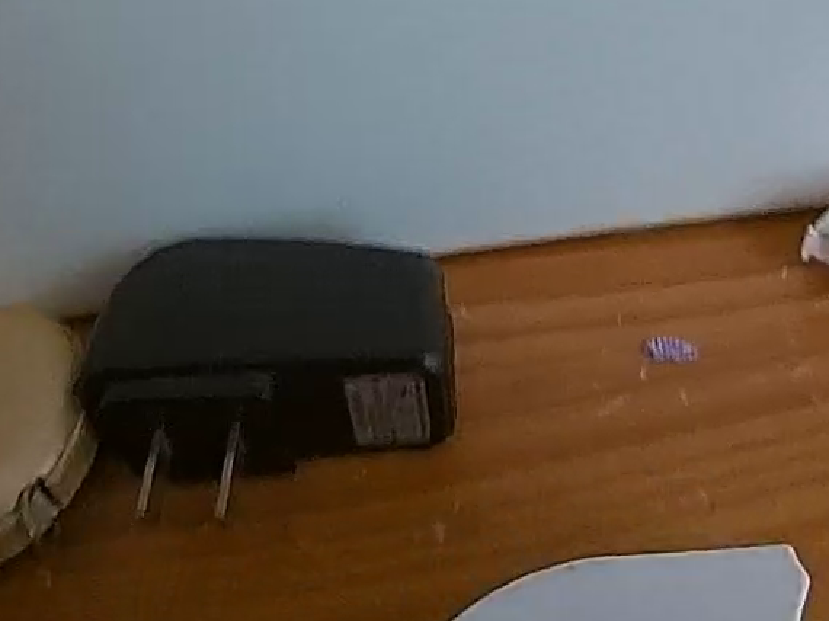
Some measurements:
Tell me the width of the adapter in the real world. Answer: 3.9 centimetres wide.
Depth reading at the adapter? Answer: It's roughly 13.1 centimetres from the lens.
